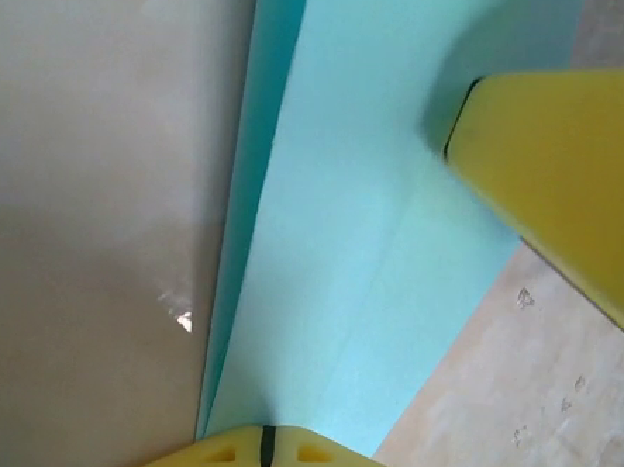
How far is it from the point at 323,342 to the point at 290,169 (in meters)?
0.032

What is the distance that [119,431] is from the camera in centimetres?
7.2

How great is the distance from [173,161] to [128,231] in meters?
0.010

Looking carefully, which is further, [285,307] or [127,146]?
[285,307]

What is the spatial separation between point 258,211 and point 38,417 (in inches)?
1.50

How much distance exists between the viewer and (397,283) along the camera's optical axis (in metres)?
0.106

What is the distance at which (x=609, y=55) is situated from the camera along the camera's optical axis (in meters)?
0.153

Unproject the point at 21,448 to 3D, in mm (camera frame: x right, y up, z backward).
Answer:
(-35, -26, -62)

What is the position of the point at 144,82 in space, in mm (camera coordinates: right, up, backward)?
(-19, 17, -62)

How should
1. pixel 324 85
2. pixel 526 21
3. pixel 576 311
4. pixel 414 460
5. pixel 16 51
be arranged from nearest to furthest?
1. pixel 16 51
2. pixel 324 85
3. pixel 526 21
4. pixel 414 460
5. pixel 576 311

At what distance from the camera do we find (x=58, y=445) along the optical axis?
6.6 cm

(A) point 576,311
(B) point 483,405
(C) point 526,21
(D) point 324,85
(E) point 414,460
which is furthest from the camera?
(A) point 576,311

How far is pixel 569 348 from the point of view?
19.7 cm

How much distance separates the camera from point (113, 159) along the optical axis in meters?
0.062

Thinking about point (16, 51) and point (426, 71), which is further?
point (426, 71)

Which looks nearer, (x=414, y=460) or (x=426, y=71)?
(x=426, y=71)

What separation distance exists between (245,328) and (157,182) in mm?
26

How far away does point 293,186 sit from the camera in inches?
3.11

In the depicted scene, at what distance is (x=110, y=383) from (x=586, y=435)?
9.36 inches

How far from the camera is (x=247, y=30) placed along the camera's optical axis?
71 millimetres

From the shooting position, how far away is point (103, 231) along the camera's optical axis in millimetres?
63

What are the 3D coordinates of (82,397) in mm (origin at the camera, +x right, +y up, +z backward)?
(-29, -21, -66)
